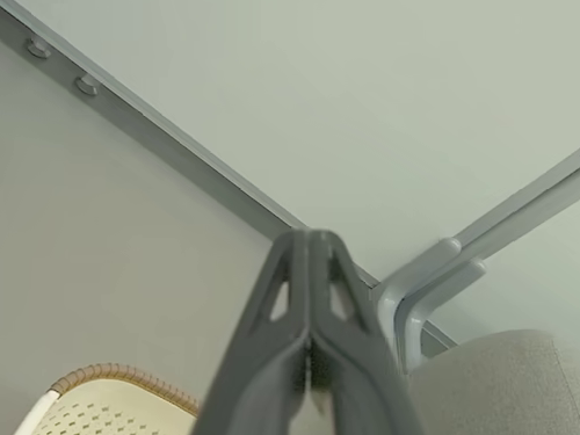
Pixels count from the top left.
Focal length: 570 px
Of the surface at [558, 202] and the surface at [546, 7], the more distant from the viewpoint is the surface at [558, 202].
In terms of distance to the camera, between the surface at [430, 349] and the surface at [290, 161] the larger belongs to the surface at [430, 349].
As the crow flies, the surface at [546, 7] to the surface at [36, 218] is 681 millimetres.
